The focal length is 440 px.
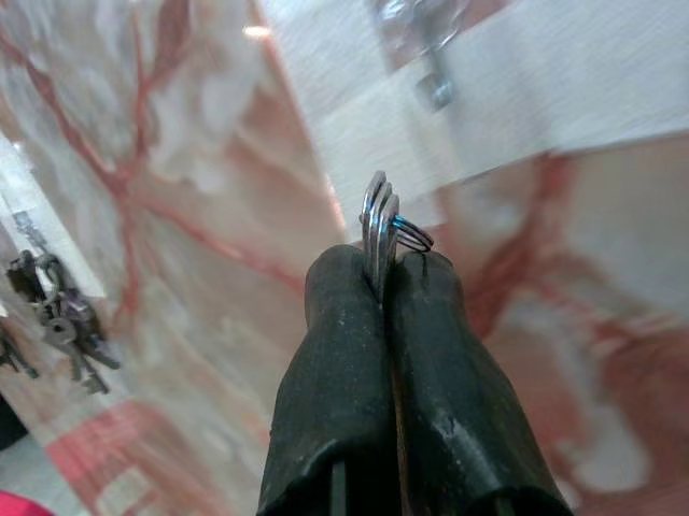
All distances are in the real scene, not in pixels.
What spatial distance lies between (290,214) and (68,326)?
0.728ft

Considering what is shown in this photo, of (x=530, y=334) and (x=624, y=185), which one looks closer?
(x=624, y=185)

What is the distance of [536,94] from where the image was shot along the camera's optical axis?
102 mm

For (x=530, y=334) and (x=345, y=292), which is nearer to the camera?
(x=345, y=292)

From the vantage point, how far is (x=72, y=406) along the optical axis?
0.423 metres

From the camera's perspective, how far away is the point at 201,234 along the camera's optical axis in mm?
192

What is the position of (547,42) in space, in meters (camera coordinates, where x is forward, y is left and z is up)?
(0.096, -0.044, 0.050)

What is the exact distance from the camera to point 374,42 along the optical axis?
0.116 metres

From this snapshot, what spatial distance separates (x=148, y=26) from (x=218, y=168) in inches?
2.19

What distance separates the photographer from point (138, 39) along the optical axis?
159 mm

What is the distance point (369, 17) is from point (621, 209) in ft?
0.265

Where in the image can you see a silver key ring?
(380, 220)

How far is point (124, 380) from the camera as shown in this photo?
1.047 ft

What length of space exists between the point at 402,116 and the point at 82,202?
19.9cm

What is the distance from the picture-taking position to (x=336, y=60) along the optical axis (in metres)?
0.124

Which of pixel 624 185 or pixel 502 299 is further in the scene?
pixel 502 299

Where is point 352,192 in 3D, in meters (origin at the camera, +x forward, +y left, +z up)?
(0.141, 0.000, 0.023)

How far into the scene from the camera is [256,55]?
136 mm
